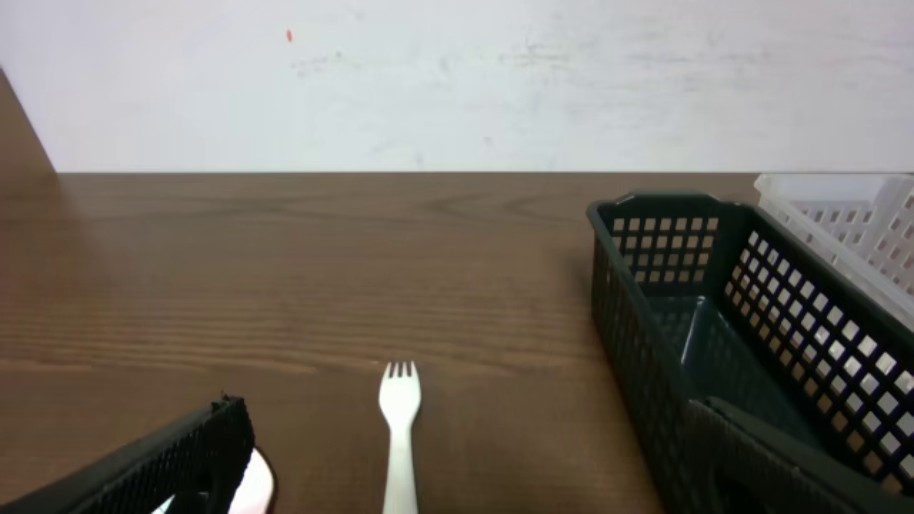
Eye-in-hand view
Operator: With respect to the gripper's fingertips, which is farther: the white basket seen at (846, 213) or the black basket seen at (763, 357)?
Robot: white basket
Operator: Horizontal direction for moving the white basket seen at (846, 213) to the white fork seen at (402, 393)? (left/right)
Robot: left
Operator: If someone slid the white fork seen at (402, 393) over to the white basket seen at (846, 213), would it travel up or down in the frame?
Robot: up
